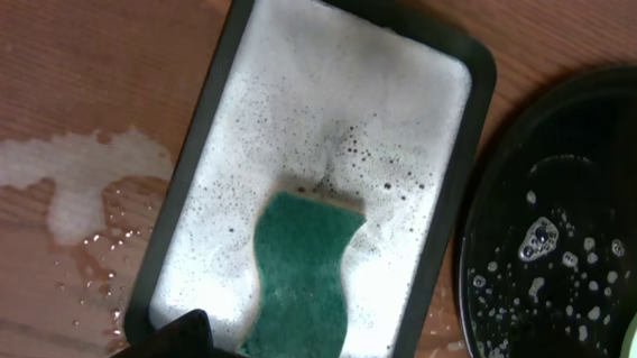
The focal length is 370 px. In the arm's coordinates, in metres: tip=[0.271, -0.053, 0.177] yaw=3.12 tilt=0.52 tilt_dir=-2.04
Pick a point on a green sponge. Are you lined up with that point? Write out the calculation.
Green sponge: at (303, 280)
Where the gripper would land: (304, 253)
Error right in the picture ~ -0.001 m
Error up in the picture ~ -0.018 m
Picture right, in the arm's axes = (cos(yaw), sin(yaw)) = (cos(3.12), sin(3.12)) = (-1.000, 0.022)
Picture up, in the arm's axes = (-sin(yaw), cos(yaw)) = (-0.022, -1.000)
Move = error right * picture right + error up * picture up = -0.001 * (-1.000, 0.022) + (-0.018) * (-0.022, -1.000) = (0.001, 0.018) m
Goal = tip + move = (0.271, -0.053) + (0.001, 0.018) = (0.272, -0.035) m
Length of the move = sqrt(0.001**2 + 0.018**2) = 0.018 m
Lined up (within 0.02 m)? 0.018 < 0.02, so yes
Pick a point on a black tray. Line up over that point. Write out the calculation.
Black tray: at (506, 213)
Where the gripper would land: (304, 253)
Error right in the picture ~ 0.170 m
Error up in the picture ~ 0.028 m
Picture right, in the arm's axes = (cos(yaw), sin(yaw)) = (cos(3.12), sin(3.12)) = (-1.000, 0.022)
Picture up, in the arm's axes = (-sin(yaw), cos(yaw)) = (-0.022, -1.000)
Move = error right * picture right + error up * picture up = 0.170 * (-1.000, 0.022) + 0.028 * (-0.022, -1.000) = (-0.171, -0.024) m
Goal = tip + move = (0.271, -0.053) + (-0.171, -0.024) = (0.100, -0.077) m
Length of the move = sqrt((-0.171)**2 + (-0.024)**2) = 0.173 m
Already lined up (within 0.02 m)? 0.173 >= 0.02, so no
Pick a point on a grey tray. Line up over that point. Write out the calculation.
Grey tray: at (477, 107)
Where the gripper would land: (304, 253)
Error right in the picture ~ 0.139 m
Error up in the picture ~ 0.114 m
Picture right, in the arm's axes = (cos(yaw), sin(yaw)) = (cos(3.12), sin(3.12)) = (-1.000, 0.022)
Picture up, in the arm's axes = (-sin(yaw), cos(yaw)) = (-0.022, -1.000)
Move = error right * picture right + error up * picture up = 0.139 * (-1.000, 0.022) + 0.114 * (-0.022, -1.000) = (-0.142, -0.111) m
Goal = tip + move = (0.271, -0.053) + (-0.142, -0.111) = (0.129, -0.164) m
Length of the move = sqrt((-0.142)**2 + (-0.111)**2) = 0.180 m
Already lined up (within 0.02 m)? 0.180 >= 0.02, so no
